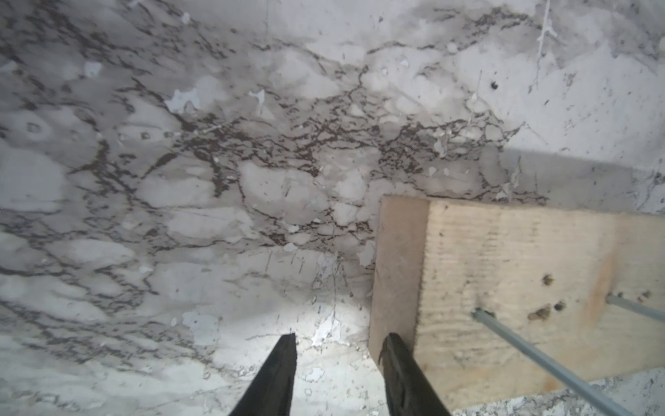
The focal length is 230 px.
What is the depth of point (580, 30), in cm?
13.8
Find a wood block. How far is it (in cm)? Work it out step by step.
Pixel: (516, 262)
Edges: (513, 397), (527, 206)
Apparent size = sqrt((527 - 513)**2 + (397 - 206)**2) = 192 px
Real size ~ 7.8 cm
Depth = focal length * real size / apparent size = 230 * 7.8 / 192 = 9.3 cm
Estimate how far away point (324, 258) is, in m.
0.115
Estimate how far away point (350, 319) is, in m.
0.123
